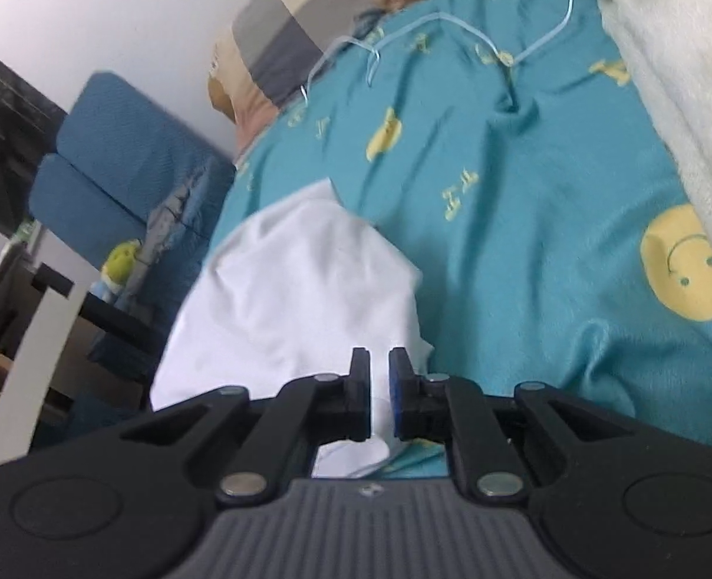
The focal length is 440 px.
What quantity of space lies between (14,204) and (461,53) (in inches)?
81.29

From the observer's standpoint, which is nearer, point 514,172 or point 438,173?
point 514,172

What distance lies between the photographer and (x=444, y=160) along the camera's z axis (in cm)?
38.0

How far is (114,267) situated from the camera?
48.41 inches

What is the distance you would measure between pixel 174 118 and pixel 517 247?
1.34 meters

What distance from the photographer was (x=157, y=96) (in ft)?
4.02

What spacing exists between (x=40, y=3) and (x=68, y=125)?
460mm

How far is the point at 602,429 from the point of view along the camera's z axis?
70 mm

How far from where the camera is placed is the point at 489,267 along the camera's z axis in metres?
0.28

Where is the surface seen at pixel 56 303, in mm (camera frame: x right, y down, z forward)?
(-640, 44, 776)

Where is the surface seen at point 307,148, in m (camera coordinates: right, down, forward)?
(-0.076, -0.218, 0.652)

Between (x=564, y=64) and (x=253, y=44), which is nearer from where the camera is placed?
(x=564, y=64)

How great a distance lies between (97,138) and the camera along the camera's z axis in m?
1.24

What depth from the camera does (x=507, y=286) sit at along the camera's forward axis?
263 mm

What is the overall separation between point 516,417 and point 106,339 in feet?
4.74

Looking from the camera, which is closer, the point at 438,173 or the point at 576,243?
the point at 576,243

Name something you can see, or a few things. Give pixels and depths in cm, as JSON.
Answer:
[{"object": "blue chair", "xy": [125, 166], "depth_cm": 130.4}, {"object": "bed", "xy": [514, 219], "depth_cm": 29.0}, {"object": "pillow", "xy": [331, 1], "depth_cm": 79.8}, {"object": "garment", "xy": [296, 290], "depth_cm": 23.7}]

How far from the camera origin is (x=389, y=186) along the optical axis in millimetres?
418
